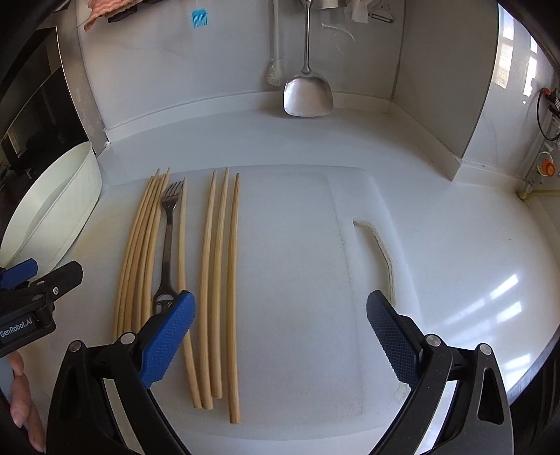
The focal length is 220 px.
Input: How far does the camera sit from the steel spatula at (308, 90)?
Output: 324 mm.
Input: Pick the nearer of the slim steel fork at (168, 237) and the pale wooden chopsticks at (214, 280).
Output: The pale wooden chopsticks.
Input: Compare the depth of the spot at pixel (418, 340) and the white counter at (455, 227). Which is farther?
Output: The white counter at (455, 227).
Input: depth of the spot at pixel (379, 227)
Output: 196 mm.
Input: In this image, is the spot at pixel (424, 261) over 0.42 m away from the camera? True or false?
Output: False.
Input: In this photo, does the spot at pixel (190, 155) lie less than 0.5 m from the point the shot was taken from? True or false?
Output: True.
